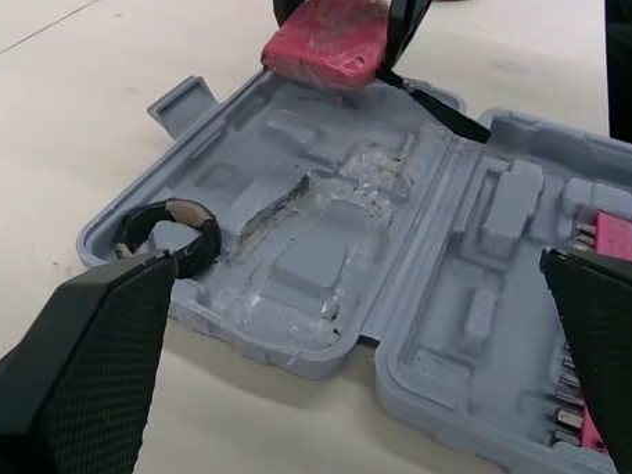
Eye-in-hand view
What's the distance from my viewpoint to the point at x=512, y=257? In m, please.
0.239 meters or so.

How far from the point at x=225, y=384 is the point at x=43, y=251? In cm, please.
Best guess: 10.9 centimeters.

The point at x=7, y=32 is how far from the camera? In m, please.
Close to 0.389 meters.

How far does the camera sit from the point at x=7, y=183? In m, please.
Roughly 0.274 meters.

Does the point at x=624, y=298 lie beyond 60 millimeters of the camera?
Yes

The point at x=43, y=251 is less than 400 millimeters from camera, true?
Yes

